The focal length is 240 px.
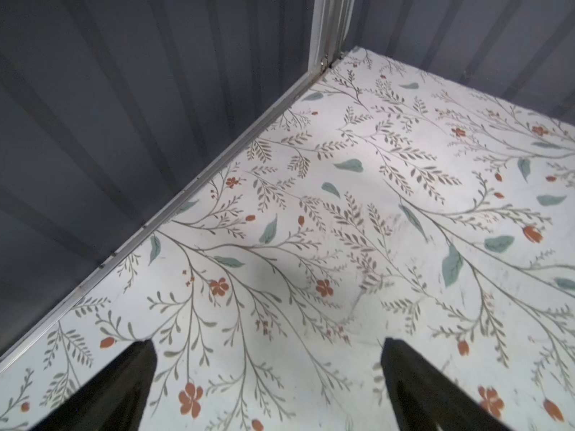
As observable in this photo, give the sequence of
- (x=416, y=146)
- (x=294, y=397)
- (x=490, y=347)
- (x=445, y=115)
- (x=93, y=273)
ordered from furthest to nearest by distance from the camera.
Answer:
(x=445, y=115)
(x=416, y=146)
(x=93, y=273)
(x=490, y=347)
(x=294, y=397)

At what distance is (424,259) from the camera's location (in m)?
0.232

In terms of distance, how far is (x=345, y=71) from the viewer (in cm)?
36.8

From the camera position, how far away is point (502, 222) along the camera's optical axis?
0.254 meters

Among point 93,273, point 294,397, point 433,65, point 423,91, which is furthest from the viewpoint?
point 433,65

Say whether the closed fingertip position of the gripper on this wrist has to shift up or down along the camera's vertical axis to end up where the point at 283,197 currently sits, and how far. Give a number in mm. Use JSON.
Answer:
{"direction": "up", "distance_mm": 69}

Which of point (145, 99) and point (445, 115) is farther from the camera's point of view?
point (445, 115)

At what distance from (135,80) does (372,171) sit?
0.246m

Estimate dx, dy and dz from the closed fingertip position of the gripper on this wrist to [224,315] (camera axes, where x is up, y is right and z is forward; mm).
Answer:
(-27, -43, 101)

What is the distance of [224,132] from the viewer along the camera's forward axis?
0.323 metres

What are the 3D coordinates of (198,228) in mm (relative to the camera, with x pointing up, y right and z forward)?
(-13, -89, 233)

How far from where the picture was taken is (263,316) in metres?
0.198

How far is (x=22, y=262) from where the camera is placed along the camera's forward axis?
172 millimetres

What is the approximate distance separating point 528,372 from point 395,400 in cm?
17.4

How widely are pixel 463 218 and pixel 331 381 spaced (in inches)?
7.59

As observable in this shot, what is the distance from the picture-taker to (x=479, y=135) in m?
0.310

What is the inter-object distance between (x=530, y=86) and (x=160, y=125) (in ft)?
1.502

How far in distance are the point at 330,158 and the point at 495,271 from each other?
0.179 meters

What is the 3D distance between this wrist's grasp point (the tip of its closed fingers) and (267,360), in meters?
0.103

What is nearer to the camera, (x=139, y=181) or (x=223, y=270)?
(x=223, y=270)

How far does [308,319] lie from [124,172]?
0.211 metres

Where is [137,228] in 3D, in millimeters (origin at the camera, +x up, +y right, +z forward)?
(-14, -169, 255)

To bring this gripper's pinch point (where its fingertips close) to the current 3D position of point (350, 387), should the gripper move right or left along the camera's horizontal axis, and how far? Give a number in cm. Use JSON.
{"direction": "right", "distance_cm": 5.4}

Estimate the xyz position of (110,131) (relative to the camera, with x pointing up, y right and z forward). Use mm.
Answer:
(68, -152, 193)

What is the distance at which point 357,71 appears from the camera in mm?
368

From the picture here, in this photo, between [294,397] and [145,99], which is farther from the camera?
[145,99]

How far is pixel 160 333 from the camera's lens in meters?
0.185
